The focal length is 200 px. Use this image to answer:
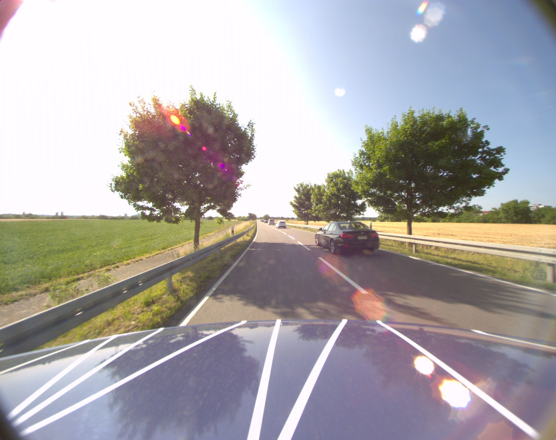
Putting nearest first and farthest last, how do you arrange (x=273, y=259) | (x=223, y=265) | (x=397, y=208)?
(x=223, y=265) < (x=273, y=259) < (x=397, y=208)

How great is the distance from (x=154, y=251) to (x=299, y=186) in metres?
28.5

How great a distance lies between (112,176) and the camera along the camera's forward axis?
1174cm

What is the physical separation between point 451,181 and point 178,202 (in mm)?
14402

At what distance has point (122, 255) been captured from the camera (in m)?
15.4

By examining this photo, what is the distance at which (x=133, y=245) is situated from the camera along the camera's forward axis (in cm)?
2062

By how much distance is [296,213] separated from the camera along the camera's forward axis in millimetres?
40487

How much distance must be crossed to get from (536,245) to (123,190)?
36.4 metres

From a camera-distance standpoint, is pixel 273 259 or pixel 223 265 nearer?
pixel 223 265

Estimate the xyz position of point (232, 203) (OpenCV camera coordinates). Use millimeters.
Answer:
(-3513, -1390, 14757)

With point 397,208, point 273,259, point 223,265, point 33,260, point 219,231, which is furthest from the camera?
point 219,231

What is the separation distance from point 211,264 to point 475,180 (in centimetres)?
1308

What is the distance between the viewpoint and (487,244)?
2071 cm

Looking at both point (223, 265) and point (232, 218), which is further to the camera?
point (232, 218)

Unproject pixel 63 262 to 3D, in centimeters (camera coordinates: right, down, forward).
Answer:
(-1456, 271, 1318)

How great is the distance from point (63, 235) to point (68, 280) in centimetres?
2741

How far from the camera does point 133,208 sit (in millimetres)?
11064

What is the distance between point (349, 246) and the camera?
6.74 meters

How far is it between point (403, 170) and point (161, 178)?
1264 centimetres

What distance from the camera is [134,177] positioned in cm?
1040

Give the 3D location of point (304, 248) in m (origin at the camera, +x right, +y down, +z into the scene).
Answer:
(1.46, 1.52, 11.40)

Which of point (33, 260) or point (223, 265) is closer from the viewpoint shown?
point (223, 265)

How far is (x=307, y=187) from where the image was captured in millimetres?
38617
